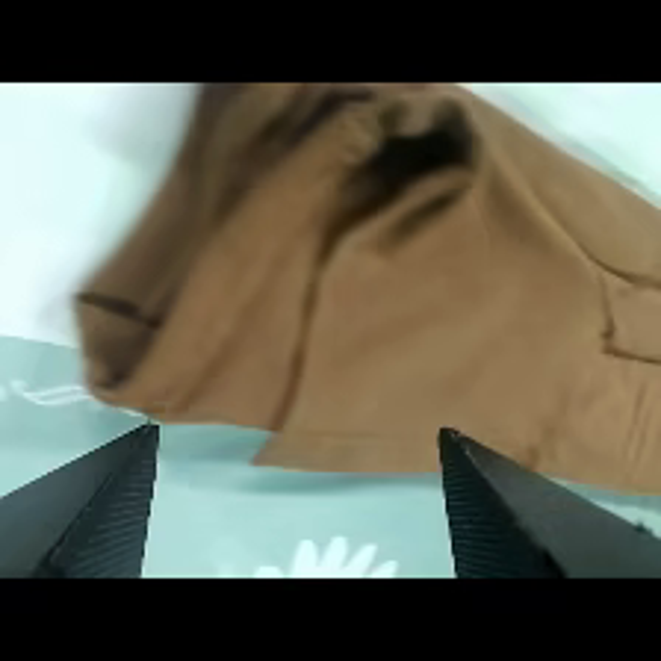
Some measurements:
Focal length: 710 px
I wonder if the surface at 632,361 is further away from the camera than the surface at 296,166. Yes or no?
yes

How far into the scene is the surface at 370,382, counting from the camera? Give it in millimeters.
Maybe 332 mm.

What distance separates the surface at 426,166 from the surface at 464,140? Give it in millimeters.
Around 24 mm, point to point.

Give me the range from the camera to the surface at 426,166. Give it in millimeters.
Around 321 mm.

